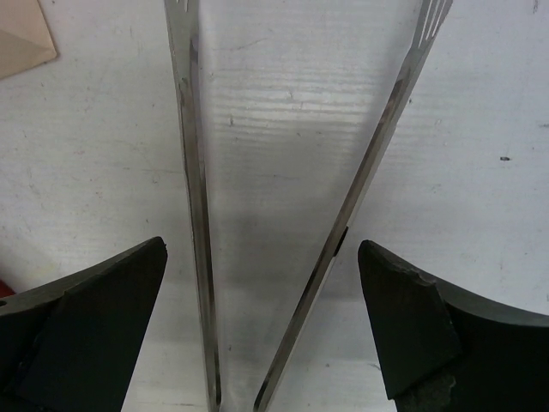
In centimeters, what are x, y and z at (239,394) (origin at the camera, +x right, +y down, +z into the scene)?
(-2.0, 10.3, 18.7)

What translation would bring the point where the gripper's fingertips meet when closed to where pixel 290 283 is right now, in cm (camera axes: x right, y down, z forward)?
(1.4, 2.1, 2.3)

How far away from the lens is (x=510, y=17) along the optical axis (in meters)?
0.141

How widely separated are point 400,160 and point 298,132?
1.93 inches

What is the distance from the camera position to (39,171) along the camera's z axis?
0.169 meters

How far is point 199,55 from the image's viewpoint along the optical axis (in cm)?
15.3

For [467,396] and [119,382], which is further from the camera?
[119,382]

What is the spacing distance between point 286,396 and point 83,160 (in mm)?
165

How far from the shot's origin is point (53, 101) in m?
0.161

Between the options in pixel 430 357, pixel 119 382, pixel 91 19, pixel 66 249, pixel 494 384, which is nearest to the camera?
pixel 494 384

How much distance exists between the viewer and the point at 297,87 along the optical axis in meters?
0.153

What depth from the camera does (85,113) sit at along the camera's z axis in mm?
161

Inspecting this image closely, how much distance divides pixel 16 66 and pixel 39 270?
0.103 meters

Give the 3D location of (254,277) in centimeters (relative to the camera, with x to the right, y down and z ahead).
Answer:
(-1.1, 3.4, 17.3)

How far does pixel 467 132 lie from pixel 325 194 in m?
0.070

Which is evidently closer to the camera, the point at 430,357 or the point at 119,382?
the point at 430,357

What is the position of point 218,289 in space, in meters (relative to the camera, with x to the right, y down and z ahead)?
(-0.030, 0.041, 0.175)

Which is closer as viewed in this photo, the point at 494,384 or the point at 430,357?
the point at 494,384

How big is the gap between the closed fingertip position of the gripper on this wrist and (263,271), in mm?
27

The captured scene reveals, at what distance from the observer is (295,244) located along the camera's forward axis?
16.8cm

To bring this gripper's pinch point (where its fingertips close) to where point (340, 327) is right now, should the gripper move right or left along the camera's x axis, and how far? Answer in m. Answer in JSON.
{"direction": "right", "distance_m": 0.040}

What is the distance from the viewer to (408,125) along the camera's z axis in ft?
0.502

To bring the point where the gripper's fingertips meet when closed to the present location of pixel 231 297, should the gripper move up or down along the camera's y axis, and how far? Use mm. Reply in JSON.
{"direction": "down", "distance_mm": 29}

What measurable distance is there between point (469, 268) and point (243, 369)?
130 mm

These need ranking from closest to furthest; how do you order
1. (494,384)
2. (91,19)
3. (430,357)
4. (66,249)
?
(494,384) < (430,357) < (91,19) < (66,249)

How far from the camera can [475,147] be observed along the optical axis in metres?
0.153
